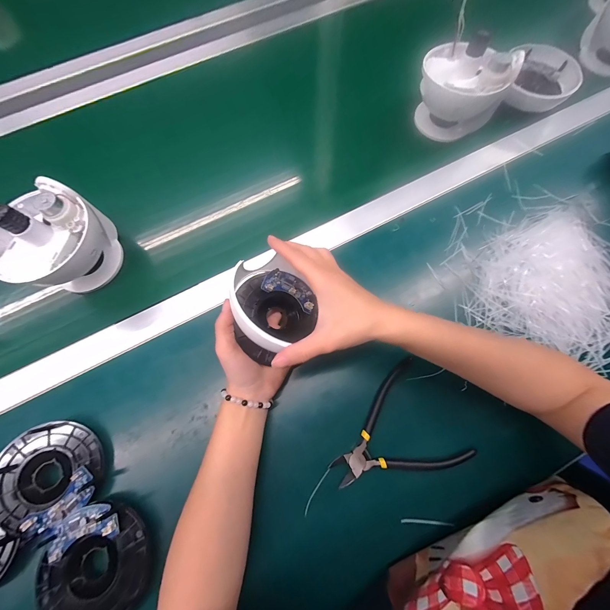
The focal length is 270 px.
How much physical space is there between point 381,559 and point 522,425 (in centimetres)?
21.0

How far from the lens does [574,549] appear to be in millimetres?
165

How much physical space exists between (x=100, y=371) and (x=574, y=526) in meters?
0.455

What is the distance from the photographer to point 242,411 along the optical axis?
0.267 meters

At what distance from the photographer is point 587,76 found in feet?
1.671

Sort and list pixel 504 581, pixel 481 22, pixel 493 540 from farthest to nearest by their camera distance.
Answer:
1. pixel 481 22
2. pixel 493 540
3. pixel 504 581

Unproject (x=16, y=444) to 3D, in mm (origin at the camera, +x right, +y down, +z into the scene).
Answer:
(-304, 147, 281)

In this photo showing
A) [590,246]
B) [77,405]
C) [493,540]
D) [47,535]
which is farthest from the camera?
[590,246]

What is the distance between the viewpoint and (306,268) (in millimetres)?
244

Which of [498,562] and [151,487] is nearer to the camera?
[498,562]

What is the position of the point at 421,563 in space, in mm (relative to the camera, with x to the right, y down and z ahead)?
(106, 237, 244)

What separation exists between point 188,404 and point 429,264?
0.356m

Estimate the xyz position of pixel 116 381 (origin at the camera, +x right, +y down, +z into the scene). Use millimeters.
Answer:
(-227, 92, 321)

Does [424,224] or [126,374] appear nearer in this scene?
[126,374]

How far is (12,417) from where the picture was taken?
31.3 cm

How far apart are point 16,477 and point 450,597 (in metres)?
0.409

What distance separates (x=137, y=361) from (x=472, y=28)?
125.4cm

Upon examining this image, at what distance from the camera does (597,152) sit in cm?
43.1

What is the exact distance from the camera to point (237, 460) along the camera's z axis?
0.835ft

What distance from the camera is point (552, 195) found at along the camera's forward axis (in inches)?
15.43

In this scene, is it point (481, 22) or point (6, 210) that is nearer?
point (6, 210)

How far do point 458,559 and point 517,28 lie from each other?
4.108ft

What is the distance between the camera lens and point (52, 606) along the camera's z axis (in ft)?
0.814
